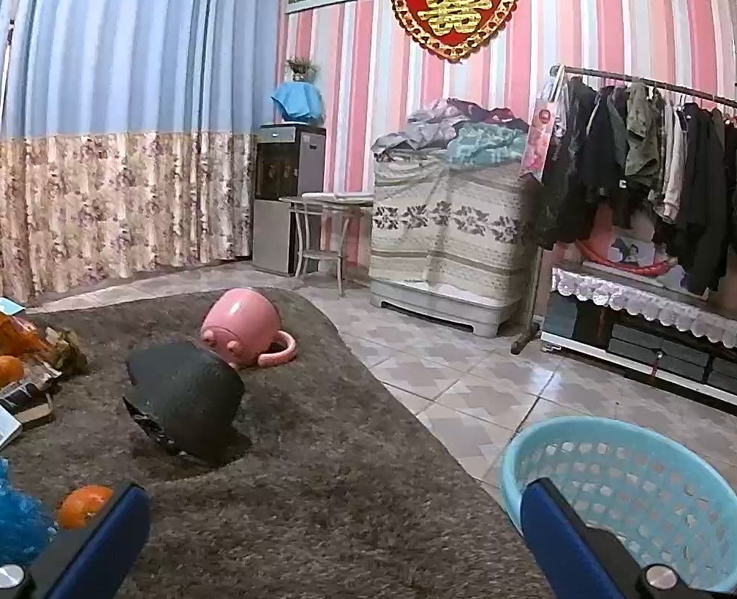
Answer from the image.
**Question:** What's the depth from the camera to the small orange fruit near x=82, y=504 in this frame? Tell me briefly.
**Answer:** About 0.7 ft.

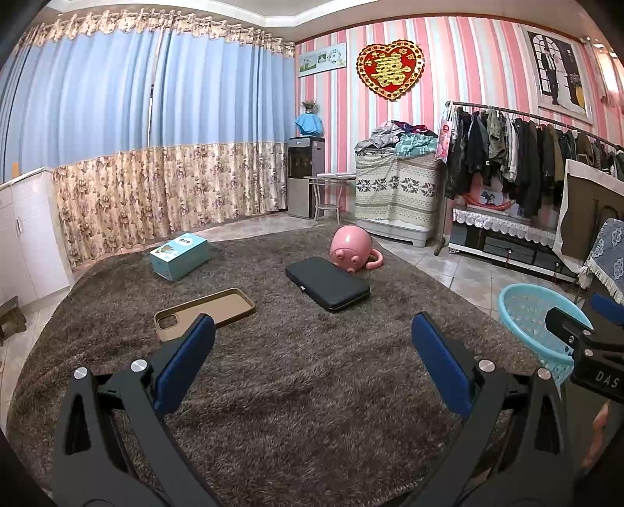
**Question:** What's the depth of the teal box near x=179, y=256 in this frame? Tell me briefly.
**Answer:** About 1.3 ft.

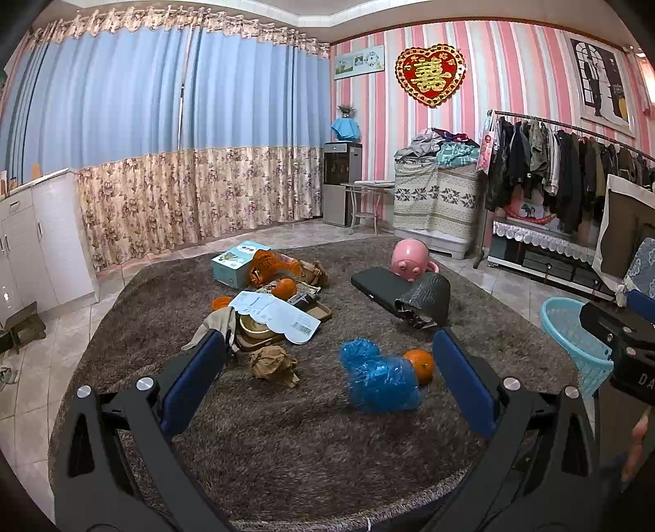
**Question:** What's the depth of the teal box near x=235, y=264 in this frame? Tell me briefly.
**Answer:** About 1.5 ft.

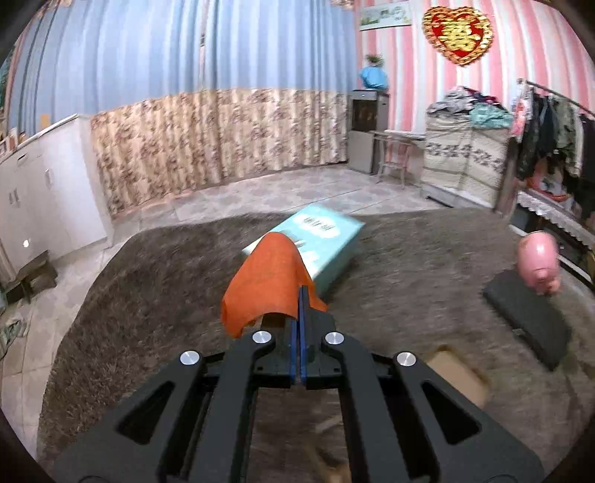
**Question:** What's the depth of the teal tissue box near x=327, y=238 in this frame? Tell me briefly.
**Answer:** About 0.7 ft.

